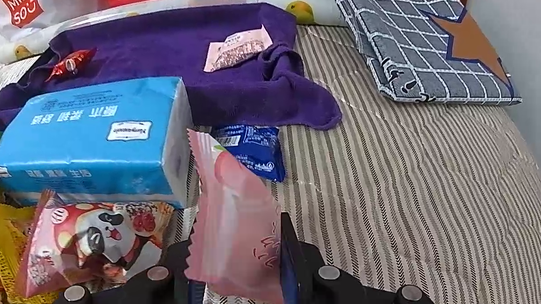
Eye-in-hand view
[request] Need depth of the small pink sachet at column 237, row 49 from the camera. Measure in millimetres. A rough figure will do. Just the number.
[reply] 285
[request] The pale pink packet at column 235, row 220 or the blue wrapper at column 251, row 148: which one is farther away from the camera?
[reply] blue wrapper
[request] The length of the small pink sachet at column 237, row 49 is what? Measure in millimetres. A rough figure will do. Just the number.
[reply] 78
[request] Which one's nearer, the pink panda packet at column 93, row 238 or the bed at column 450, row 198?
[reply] pink panda packet
